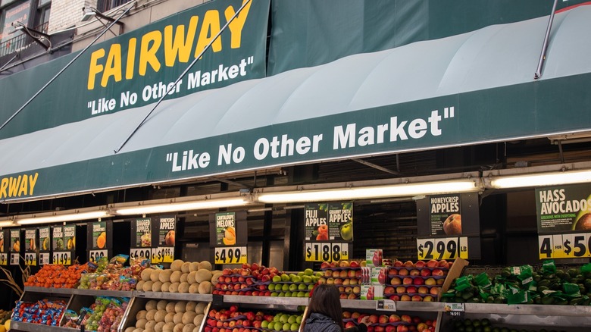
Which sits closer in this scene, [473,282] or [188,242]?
[473,282]

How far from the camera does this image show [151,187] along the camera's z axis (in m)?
12.4

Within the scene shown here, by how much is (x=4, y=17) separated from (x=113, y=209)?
11.9m

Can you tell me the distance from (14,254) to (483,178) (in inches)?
444

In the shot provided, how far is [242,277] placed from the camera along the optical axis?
25.8 feet

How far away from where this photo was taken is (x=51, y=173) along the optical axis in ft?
31.2

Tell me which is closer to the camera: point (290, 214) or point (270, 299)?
point (270, 299)

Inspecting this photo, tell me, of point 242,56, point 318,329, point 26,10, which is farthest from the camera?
point 26,10

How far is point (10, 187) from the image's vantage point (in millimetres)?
10219

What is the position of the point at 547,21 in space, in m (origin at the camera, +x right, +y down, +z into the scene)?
(2.41, -1.38, 5.64)

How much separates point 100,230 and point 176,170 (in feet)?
15.5

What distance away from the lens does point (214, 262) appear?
954 centimetres

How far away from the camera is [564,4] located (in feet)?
19.0

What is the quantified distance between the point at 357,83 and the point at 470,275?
7.72 feet

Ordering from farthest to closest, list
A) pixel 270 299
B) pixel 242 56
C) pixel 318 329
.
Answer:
pixel 242 56, pixel 270 299, pixel 318 329

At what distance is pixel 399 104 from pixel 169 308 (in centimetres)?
515

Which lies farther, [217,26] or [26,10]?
[26,10]

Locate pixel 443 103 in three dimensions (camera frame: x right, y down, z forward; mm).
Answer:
(1321, -557, 5258)

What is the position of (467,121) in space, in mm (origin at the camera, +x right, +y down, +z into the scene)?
(1473, -379, 5039)

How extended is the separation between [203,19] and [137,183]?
3.23 meters

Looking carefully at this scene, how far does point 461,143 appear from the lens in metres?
5.00

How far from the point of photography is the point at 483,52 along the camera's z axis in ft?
18.4

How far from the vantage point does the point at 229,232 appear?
908 cm
